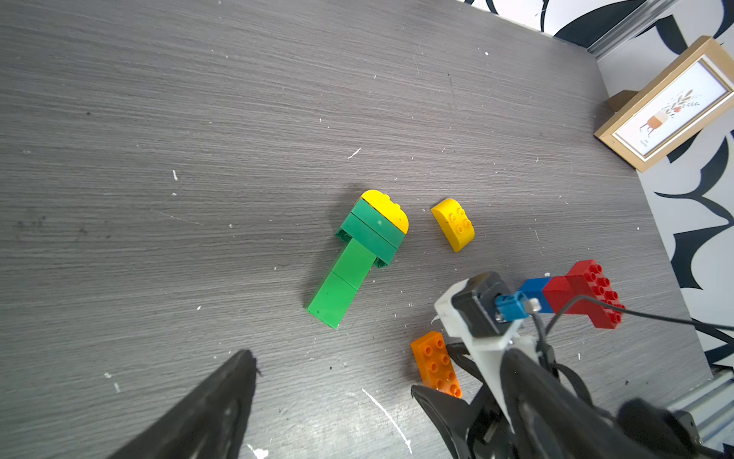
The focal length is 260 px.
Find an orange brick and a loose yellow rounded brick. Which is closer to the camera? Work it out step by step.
Orange brick: pixel (434, 363), depth: about 26.5 cm
Loose yellow rounded brick: pixel (452, 224), depth: about 32.4 cm
Comparison: 26.5 < 32.4
Closer to the camera: orange brick
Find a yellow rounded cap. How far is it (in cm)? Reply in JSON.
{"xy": [386, 210], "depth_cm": 28.2}
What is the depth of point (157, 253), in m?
0.225
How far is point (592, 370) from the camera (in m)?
0.371
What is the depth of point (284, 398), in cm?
23.0
